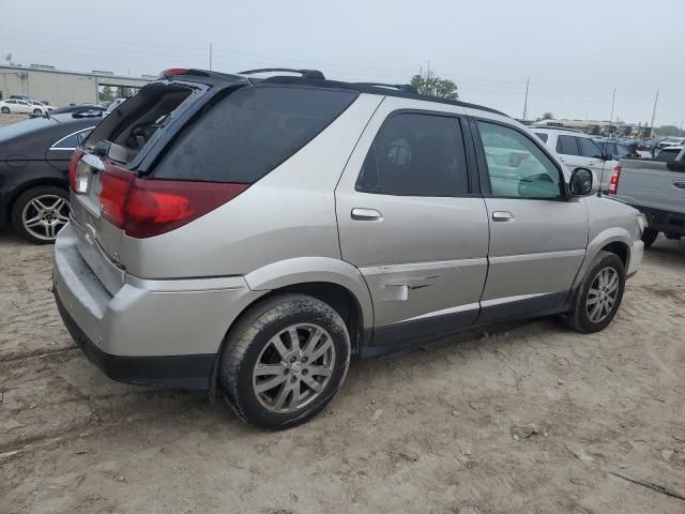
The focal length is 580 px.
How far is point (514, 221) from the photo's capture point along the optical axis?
3.73 m

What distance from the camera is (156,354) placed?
259cm

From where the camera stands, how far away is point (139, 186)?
246 cm

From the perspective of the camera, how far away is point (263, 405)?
2.90 meters

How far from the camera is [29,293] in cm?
485

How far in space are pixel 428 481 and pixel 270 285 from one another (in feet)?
3.92

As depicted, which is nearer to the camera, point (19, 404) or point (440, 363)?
point (19, 404)

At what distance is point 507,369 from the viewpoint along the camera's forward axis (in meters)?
3.97

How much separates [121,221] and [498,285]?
238 cm

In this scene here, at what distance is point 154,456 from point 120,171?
1372 millimetres

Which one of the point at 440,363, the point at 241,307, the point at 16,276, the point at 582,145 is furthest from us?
the point at 582,145

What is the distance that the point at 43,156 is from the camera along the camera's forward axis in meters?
6.33

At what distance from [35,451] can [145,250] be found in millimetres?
1189

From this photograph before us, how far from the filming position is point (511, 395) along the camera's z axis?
360cm

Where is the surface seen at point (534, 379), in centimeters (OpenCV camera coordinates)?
(129, 82, 386)

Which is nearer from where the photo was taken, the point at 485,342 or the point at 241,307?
the point at 241,307

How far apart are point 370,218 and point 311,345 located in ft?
2.37

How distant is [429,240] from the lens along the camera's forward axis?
3277mm

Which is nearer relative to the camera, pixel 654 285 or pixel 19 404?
pixel 19 404

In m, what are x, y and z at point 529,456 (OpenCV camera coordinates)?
(0.97, 1.03, 2.97)

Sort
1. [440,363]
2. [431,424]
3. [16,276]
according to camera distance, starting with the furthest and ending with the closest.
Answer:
[16,276], [440,363], [431,424]

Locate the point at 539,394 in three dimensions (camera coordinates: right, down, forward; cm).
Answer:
(125, 87, 365)

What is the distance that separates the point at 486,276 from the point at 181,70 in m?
2.19
